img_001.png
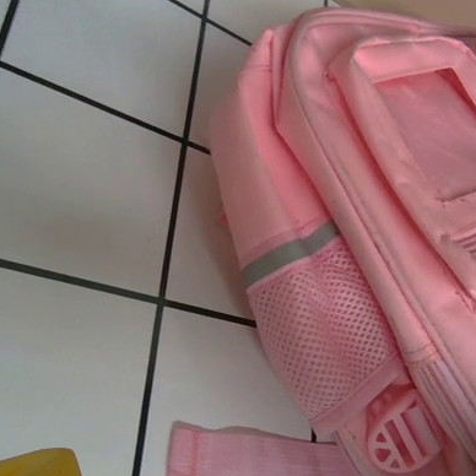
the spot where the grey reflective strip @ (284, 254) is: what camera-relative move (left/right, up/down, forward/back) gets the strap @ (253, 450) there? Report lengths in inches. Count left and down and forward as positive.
(-0.6, -3.9, -1.3)
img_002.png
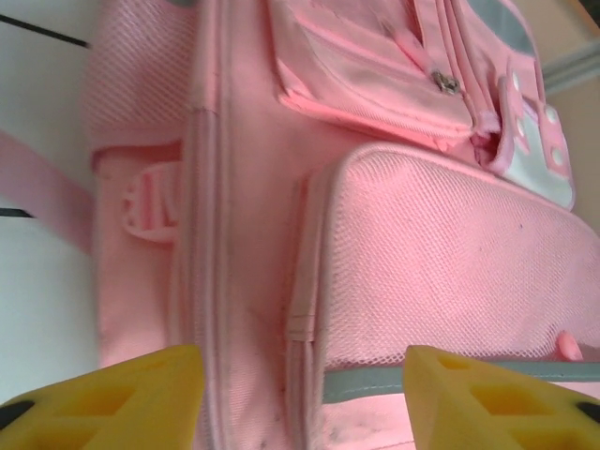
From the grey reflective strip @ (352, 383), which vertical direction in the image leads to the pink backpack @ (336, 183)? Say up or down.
up
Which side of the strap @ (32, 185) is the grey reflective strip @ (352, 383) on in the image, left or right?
right
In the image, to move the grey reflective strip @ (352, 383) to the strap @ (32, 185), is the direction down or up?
up
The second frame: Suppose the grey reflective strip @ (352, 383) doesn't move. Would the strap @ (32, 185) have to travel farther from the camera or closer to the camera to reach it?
closer
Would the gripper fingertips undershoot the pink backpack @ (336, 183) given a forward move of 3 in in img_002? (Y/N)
N
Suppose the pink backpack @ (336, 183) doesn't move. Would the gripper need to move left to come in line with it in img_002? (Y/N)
N
